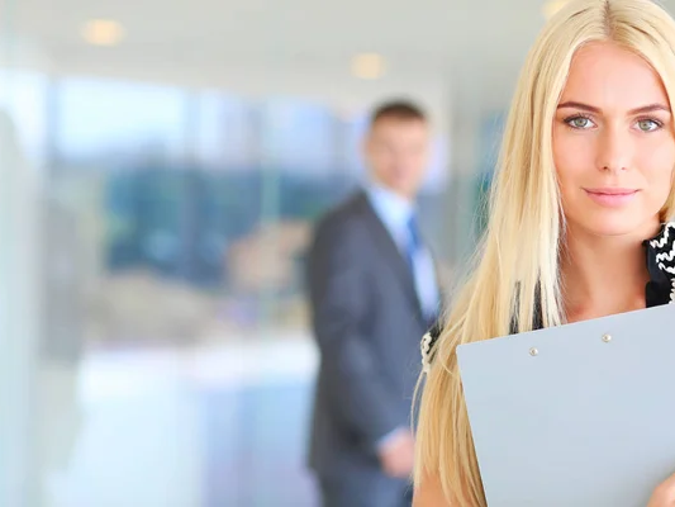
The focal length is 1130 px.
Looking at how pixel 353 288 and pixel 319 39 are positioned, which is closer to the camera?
pixel 353 288

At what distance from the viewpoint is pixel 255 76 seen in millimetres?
4333

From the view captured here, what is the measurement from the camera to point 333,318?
3760mm

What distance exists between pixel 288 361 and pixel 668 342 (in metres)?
3.24

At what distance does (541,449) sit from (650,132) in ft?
1.36

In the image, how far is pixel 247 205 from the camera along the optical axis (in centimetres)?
436

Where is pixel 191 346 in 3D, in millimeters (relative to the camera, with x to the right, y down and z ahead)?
(-551, 352, 4275)

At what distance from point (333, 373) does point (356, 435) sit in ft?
0.77

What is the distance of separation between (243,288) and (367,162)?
703 mm

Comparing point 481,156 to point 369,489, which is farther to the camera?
point 481,156

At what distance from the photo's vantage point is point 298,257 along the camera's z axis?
176 inches

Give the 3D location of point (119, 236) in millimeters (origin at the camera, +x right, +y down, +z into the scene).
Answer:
(-794, -62, 4119)

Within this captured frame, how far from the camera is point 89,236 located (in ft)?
13.3

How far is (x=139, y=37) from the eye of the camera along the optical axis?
411 centimetres

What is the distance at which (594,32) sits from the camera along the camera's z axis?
4.66ft

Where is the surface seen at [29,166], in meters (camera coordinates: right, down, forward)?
(-1.07, -0.30, 3.93)

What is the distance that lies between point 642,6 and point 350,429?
2563 mm

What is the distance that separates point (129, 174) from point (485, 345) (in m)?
2.97

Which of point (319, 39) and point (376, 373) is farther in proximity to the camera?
point (319, 39)

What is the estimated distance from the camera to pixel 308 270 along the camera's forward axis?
13.6 feet

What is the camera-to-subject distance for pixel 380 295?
12.3ft
